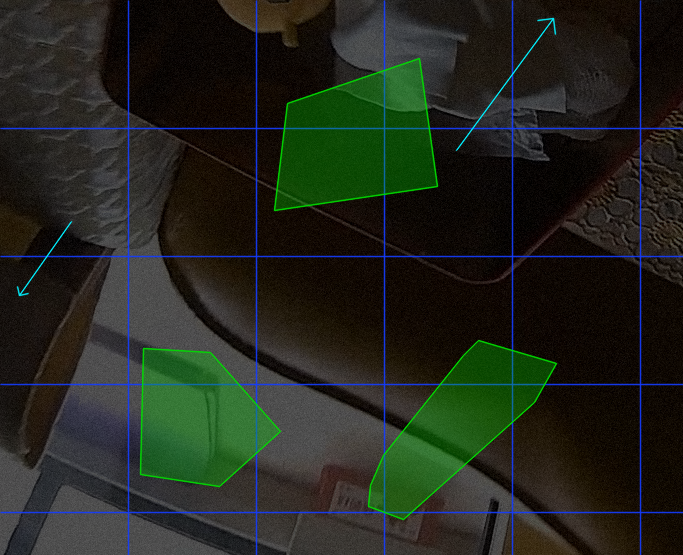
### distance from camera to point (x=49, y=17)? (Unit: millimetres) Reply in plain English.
The distance between the lens and point (x=49, y=17) is 435mm.

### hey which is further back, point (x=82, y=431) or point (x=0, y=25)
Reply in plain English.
Between point (x=82, y=431) and point (x=0, y=25), the more distant from the lens is point (x=82, y=431).

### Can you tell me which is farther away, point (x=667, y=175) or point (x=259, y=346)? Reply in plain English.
Of the pair point (x=667, y=175) and point (x=259, y=346), the one farther out is point (x=259, y=346).

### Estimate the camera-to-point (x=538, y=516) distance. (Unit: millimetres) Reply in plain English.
From the lens, point (x=538, y=516) is about 639mm away.

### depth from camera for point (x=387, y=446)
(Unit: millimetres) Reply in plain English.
The estimated depth of point (x=387, y=446) from the camera is 1966mm.

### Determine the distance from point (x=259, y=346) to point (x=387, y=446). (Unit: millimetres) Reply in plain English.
Measured point to point, point (x=259, y=346) and point (x=387, y=446) are 1376mm apart.

